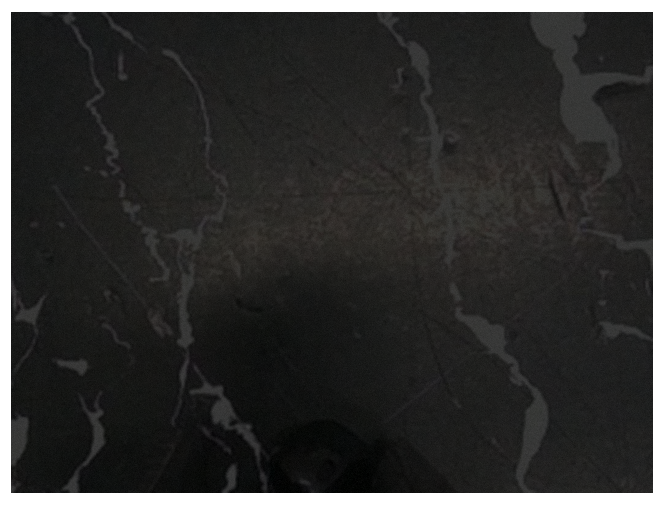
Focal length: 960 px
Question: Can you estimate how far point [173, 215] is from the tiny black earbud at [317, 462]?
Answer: 1.8 in

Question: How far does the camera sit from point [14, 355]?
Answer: 5.8 in

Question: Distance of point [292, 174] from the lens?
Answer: 6.0 in

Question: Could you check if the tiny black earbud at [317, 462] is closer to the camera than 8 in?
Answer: yes

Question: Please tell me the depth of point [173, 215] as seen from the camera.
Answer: 5.9 in

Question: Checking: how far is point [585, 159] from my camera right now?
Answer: 6.1 in

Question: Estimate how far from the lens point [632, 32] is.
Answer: 6.2 in

